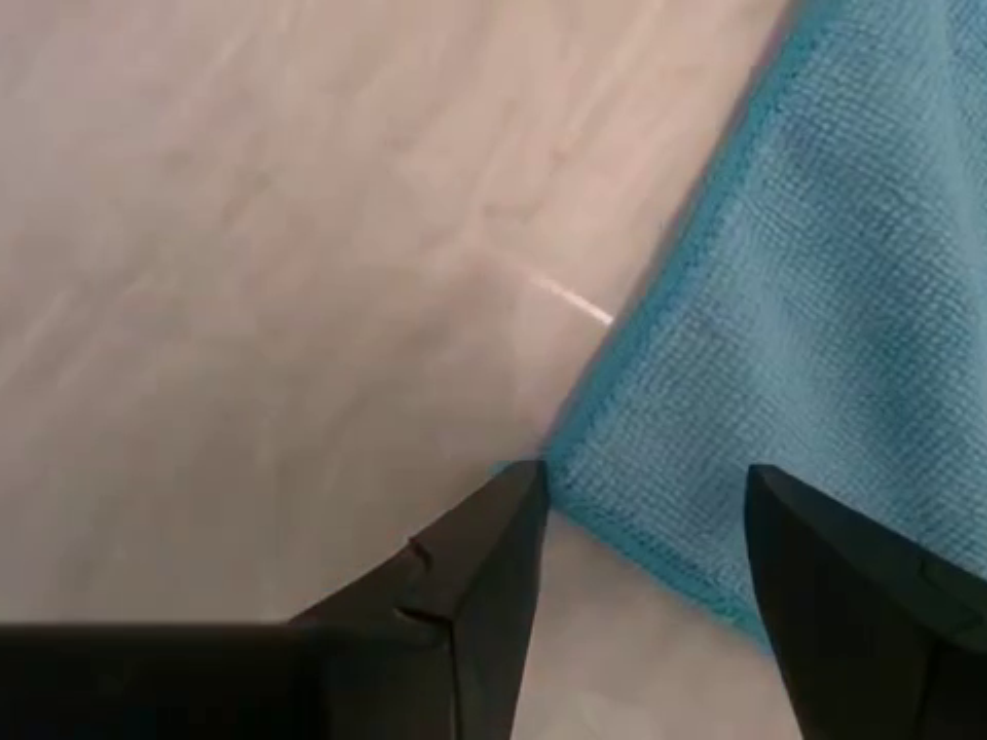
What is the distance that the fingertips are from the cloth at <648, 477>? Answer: 0.2 inches
